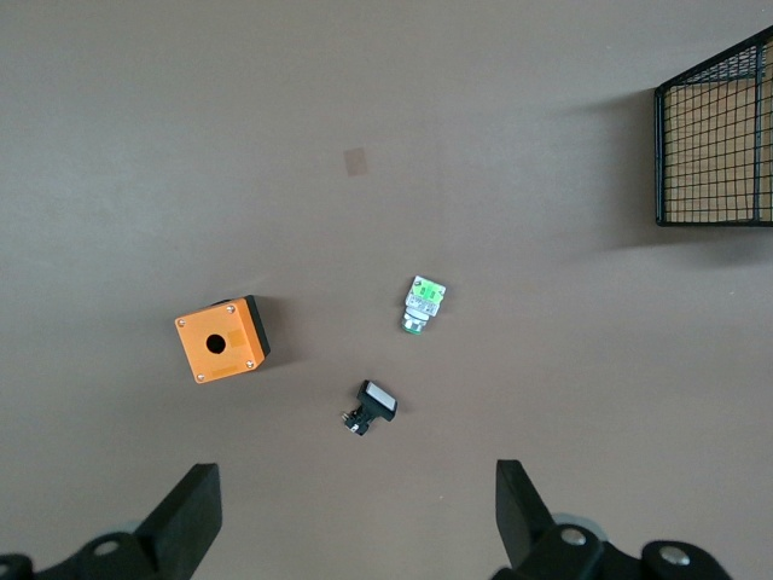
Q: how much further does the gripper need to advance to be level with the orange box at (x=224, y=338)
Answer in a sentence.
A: The orange box at (x=224, y=338) lies ahead of the gripper tips, along the gripper axis, by 34.8 cm.
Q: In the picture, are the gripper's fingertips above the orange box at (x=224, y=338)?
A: No.
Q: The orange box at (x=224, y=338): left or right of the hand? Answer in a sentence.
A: In the photo, the orange box at (x=224, y=338) is found to the left of the gripper.
